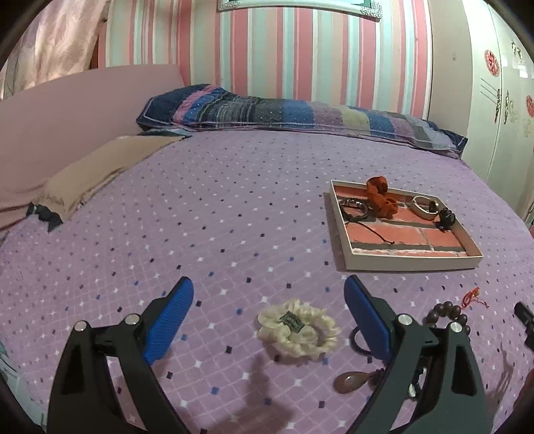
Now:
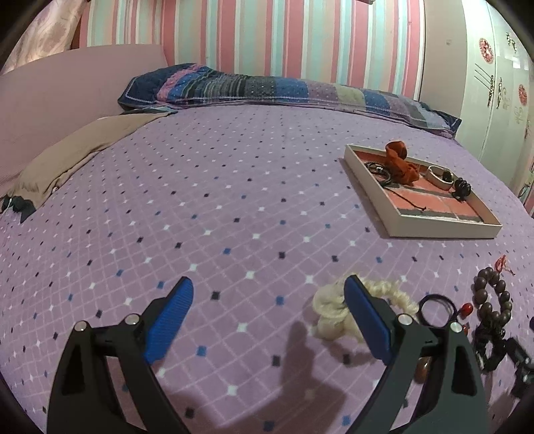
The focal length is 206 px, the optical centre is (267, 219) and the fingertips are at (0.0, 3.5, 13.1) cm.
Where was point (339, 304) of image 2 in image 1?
[278, 319]
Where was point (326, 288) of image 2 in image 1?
[272, 307]
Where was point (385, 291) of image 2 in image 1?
[313, 316]
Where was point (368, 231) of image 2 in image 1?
[326, 264]
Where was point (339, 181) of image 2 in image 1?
[316, 217]
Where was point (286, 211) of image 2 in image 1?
[262, 245]
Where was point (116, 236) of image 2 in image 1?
[134, 256]
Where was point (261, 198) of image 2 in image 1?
[245, 233]
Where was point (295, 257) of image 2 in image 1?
[258, 282]
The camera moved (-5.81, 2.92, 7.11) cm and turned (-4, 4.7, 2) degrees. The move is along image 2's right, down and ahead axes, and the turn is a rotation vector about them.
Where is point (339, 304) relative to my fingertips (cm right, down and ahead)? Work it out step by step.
Same point in image 1: (278, 319)
Lens distortion: too large to triangulate
Estimated depth: about 14.0 cm
Right of the camera: about 5.5 cm
Down from the camera: about 6.5 cm
From the fingertips = (right, down, depth) - fingertips = (5.5, 6.5, 14.0) - (0.0, 3.5, 13.1) = (5.5, 3.0, 0.9) cm
Between the fingers? no
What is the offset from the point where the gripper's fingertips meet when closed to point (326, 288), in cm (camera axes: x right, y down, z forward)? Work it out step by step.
Same point in image 1: (272, 307)
Lens distortion: small
With the camera's turn undone = (272, 307) rotated by (4, -4.7, -2) degrees = (258, 291)
Disparity in x = 258 - 326 = -68 px
Pixels from centre = 258 - 267 = -9 px
Depth = (focal length * move right - pixels from centre * move ahead) / disparity = (206 * (-5.81) - (-9) * 7.11) / (-68) = (-1196.86 - (-63.99)) / (-68) = -1132.87 / (-68) = 16.7 cm
Right of the camera: about 5.2 cm
Down from the camera: about 6.1 cm
From the fingertips = (right, down, depth) - fingertips = (5.2, 6.1, 16.7) - (0.0, 3.5, 13.1) = (5.2, 2.6, 3.6) cm
Between the fingers? no
